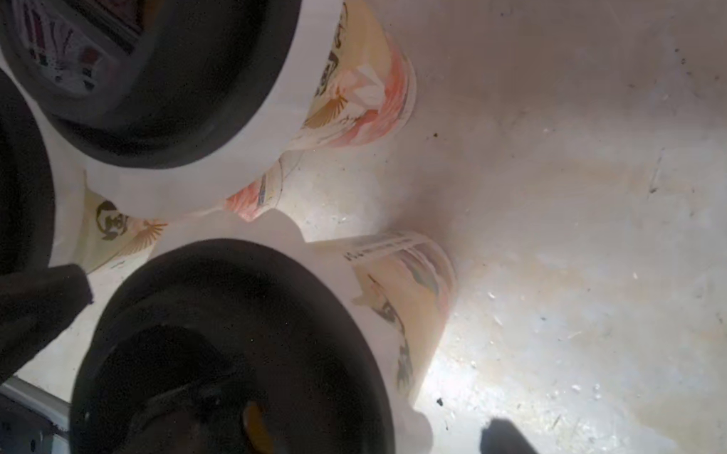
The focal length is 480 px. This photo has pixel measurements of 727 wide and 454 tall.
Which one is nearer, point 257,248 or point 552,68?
point 257,248

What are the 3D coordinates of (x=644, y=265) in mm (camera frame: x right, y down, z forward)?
(138, 17, 246)

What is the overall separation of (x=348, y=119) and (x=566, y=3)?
0.141 m

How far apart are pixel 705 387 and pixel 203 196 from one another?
24.9cm

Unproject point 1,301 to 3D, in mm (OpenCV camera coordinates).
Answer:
(-89, 17, 114)

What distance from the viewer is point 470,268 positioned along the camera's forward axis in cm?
27.5

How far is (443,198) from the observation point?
0.276 meters

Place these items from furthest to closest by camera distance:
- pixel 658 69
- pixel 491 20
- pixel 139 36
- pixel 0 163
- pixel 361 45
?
pixel 491 20, pixel 658 69, pixel 361 45, pixel 0 163, pixel 139 36

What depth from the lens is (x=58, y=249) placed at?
15.6 centimetres

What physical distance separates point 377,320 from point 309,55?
0.203 ft

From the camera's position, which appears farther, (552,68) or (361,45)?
(552,68)

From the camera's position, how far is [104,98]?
107 millimetres

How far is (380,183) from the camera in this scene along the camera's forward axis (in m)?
0.288

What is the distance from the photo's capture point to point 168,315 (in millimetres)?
106

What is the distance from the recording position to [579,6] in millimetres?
244

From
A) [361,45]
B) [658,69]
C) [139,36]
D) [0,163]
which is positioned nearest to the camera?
[139,36]

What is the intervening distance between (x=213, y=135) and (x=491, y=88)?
186mm

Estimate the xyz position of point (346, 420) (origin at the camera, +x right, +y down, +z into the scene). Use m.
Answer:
(-0.004, 0.039, 0.106)

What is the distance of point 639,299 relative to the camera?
0.814 feet

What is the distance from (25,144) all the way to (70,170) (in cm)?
1.4

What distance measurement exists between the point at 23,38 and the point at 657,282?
0.273m

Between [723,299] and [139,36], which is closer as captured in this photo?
[139,36]

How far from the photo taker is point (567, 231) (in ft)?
0.839
